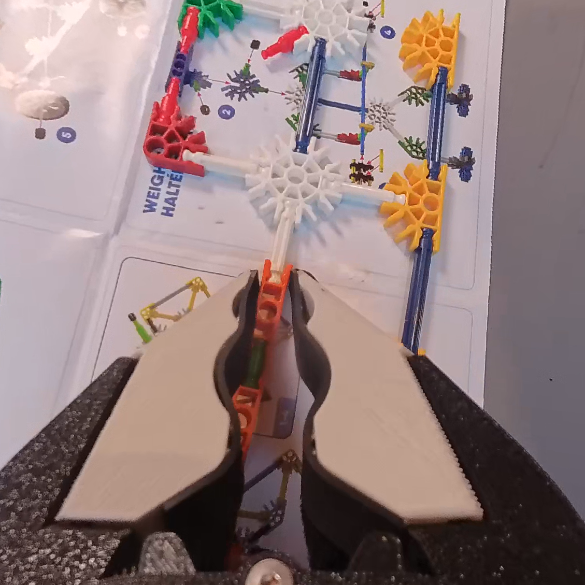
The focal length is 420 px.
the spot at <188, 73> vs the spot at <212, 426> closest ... the spot at <212, 426>
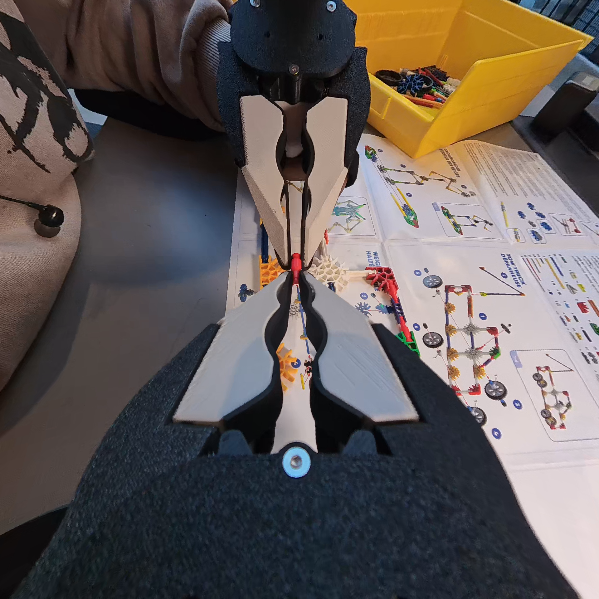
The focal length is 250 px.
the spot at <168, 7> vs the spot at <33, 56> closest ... the spot at <33, 56>
